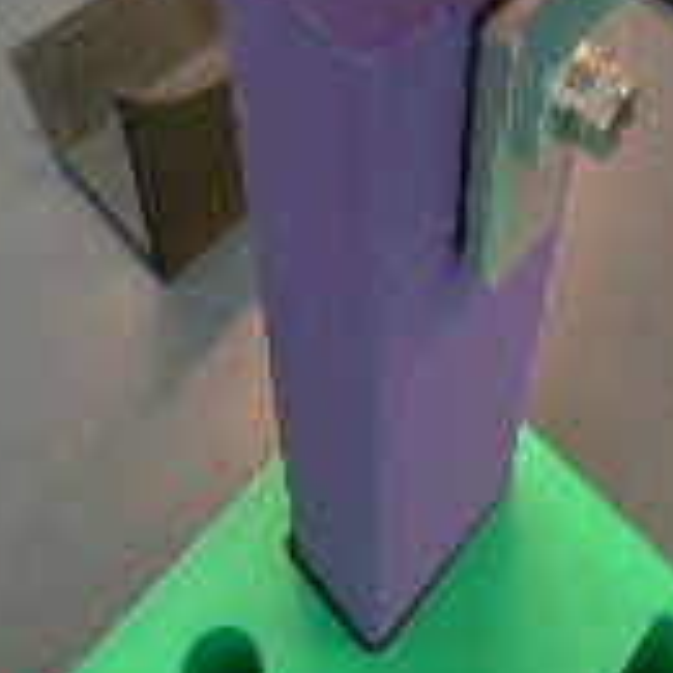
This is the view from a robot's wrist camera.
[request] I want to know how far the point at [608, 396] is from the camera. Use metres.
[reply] 0.317 metres
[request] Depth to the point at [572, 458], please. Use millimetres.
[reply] 304 millimetres
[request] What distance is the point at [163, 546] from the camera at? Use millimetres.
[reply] 294 millimetres
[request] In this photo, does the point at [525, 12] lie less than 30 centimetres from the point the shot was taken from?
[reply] Yes
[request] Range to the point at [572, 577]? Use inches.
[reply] 9.0 inches
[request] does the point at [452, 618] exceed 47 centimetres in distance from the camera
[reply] No
